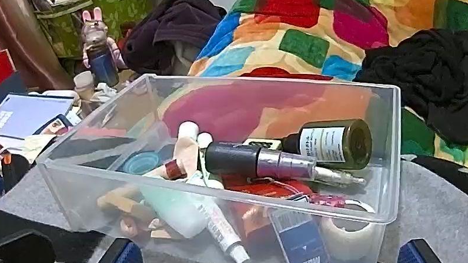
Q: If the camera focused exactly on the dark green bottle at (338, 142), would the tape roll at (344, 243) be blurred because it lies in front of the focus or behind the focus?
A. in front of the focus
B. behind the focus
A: A
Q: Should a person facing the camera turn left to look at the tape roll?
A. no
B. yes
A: B
